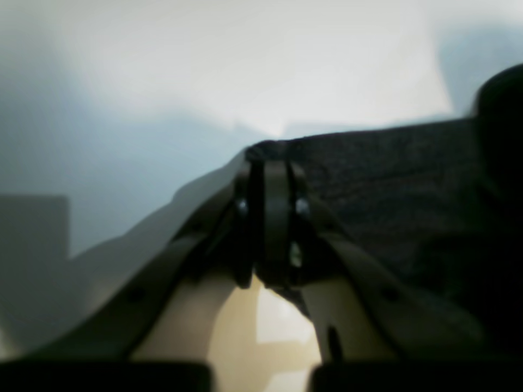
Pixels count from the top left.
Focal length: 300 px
Q: Report the depth value at the spot at pixel (170, 267). In inches, please.
A: Along the camera's viewing axis, the spot at pixel (170, 267) is 2.6 in out.
Q: Need the closer of the spot at pixel (369, 270) and the spot at pixel (460, 109) to the camera.
A: From the camera's viewpoint, the closer of the spot at pixel (369, 270) and the spot at pixel (460, 109) is the spot at pixel (369, 270).
Q: what is distance of the spot at pixel (463, 58) to the camera
In inches, please.
A: The depth at the spot at pixel (463, 58) is 6.1 in.
Q: Tell me if the spot at pixel (508, 71) is beyond 11 in from the camera. (yes/no)
A: No
